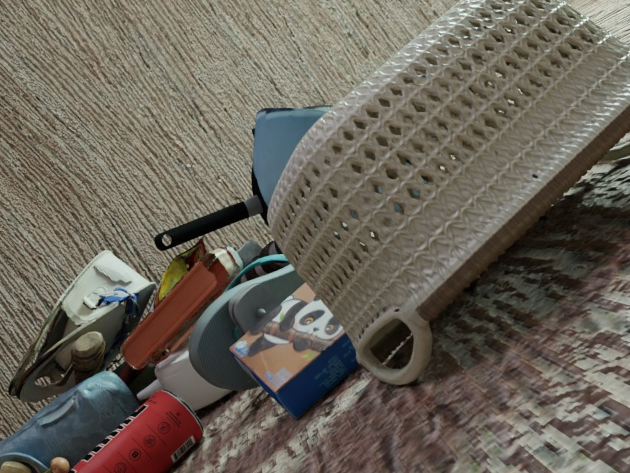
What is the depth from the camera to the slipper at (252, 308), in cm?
88.5
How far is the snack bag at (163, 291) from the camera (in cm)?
109.0
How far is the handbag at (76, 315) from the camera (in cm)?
111.2
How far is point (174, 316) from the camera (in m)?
0.908
